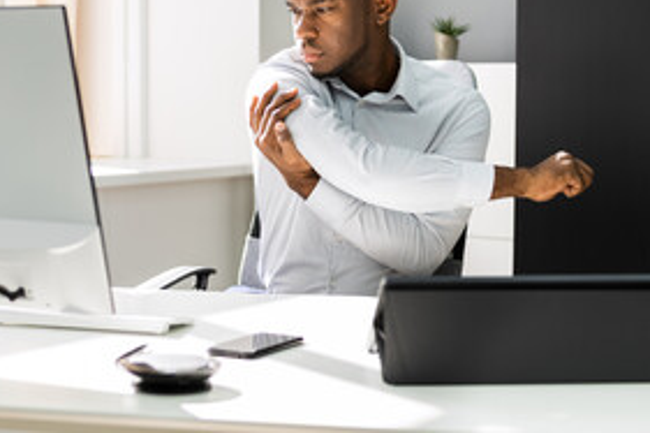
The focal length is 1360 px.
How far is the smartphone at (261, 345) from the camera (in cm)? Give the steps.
Edges: (211, 356), (301, 336)
Actual size across the view ≈ 11.9 cm
Size in the image = √((301 − 211)² + (356 − 336)²) = 92 px
Depth = focal length × actual size / size in the image = 1360 × 11.9 / 92 = 175.9 cm
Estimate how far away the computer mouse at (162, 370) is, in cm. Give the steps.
Edges: (118, 363), (218, 366)
Actual size across the view ≈ 11.2 cm
Size in the image = √((218 − 118)² + (366 − 363)²) = 100 px
Depth = focal length × actual size / size in the image = 1360 × 11.2 / 100 = 152.3 cm
